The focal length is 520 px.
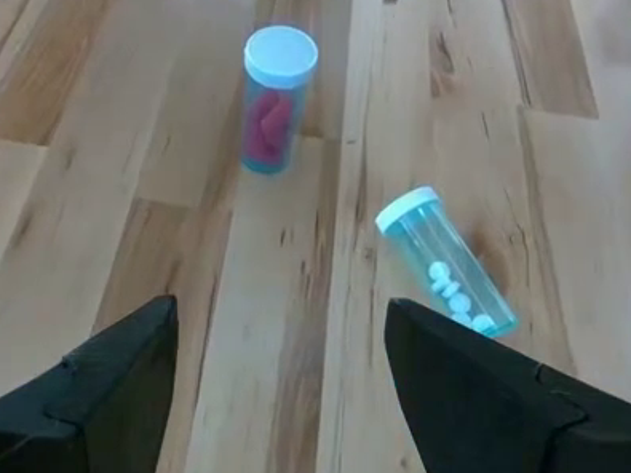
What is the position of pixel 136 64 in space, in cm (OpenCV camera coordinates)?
(-9.0, -8.7, 25.0)

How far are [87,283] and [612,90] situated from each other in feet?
0.933

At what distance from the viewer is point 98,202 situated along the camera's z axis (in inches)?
8.27

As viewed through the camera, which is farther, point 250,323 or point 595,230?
point 595,230

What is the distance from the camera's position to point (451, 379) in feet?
0.278

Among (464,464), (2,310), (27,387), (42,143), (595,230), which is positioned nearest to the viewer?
(27,387)

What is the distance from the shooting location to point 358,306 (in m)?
0.210

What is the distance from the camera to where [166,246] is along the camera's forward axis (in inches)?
8.12

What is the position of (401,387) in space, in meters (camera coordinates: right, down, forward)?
(0.016, 0.029, 0.102)

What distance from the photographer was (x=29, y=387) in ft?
0.203

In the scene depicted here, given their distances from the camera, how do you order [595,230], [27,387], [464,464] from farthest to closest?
1. [595,230]
2. [464,464]
3. [27,387]

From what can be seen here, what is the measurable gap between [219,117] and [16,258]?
0.111 meters

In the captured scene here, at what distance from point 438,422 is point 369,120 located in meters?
0.190

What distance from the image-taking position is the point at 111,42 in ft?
0.836

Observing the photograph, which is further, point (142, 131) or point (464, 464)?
point (142, 131)

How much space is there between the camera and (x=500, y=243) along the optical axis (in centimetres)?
23.6

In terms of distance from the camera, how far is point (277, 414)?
18.4cm

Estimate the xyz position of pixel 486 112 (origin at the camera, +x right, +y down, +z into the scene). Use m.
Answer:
(0.085, -0.063, 0.274)

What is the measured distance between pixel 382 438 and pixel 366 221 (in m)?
0.089

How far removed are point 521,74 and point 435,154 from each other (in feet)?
0.266

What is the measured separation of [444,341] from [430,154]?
0.587ft

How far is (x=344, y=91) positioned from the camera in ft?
0.869

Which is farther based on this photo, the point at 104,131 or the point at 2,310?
the point at 104,131
